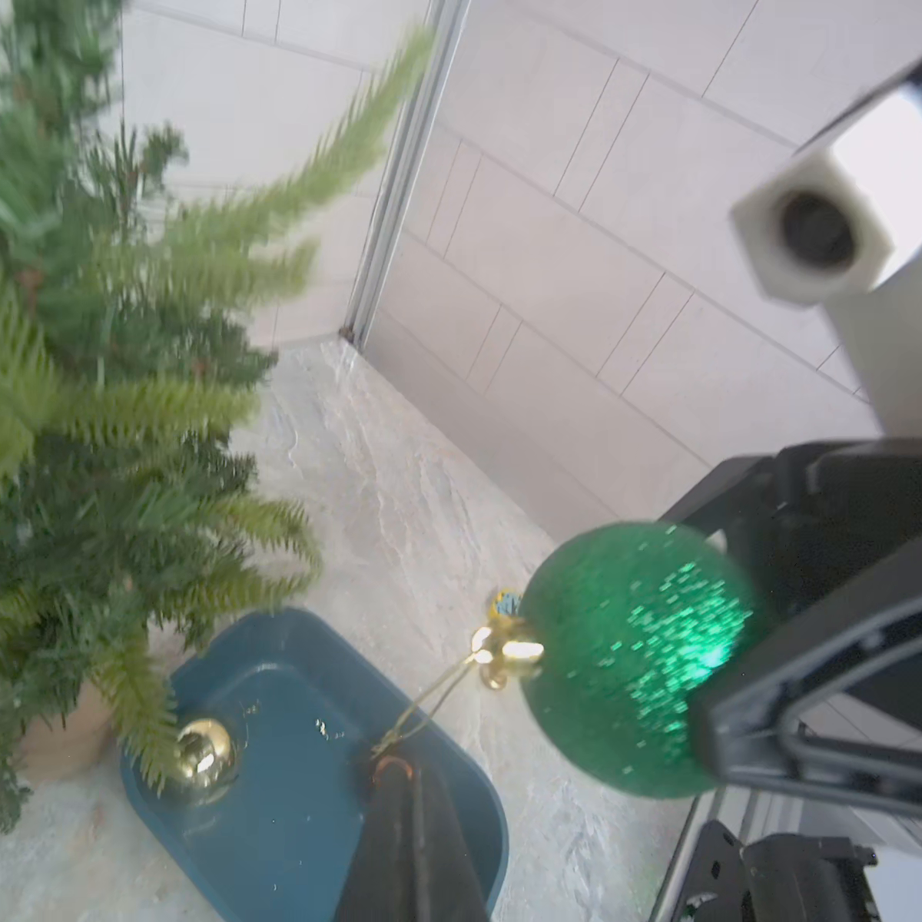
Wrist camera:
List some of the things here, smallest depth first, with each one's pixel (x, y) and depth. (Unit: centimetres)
1. gold ornament ball: [206, 766], 33.2 cm
2. blue tray: [305, 710], 41.5 cm

